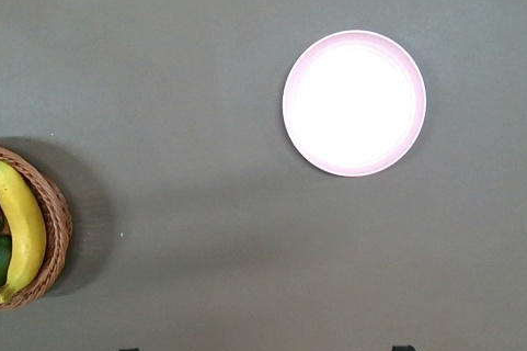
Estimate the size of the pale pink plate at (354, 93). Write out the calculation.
Real size ~ 19.6 cm
Edge pixels: (354, 31), (354, 176)
Size in pixels = 176 - 31 = 145 px
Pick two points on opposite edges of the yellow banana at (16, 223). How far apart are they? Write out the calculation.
Real size ~ 16.6 cm
Edge pixels: (13, 168), (21, 287)
Size in pixels = sqrt((21 - 13)**2 + (287 - 168)**2) = 119 px
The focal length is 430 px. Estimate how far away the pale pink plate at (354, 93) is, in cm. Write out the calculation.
Distance from the camera = focal length * real size / size in pixels = 430 * 19.6 / 145 = 58.1 cm
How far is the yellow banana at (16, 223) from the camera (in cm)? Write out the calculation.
Distance from the camera = focal length * real size / size in pixels = 430 * 16.6 / 119 = 60.0 cm
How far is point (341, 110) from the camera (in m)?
0.592
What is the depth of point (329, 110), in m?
0.592
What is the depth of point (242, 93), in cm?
59.9
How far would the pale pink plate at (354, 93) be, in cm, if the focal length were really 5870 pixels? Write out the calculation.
Distance from the camera = focal length * real size / size in pixels = 5870 * 19.6 / 145 = 793.5 cm
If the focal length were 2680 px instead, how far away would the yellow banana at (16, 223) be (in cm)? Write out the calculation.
Distance from the camera = focal length * real size / size in pixels = 2680 * 16.6 / 119 = 373.8 cm
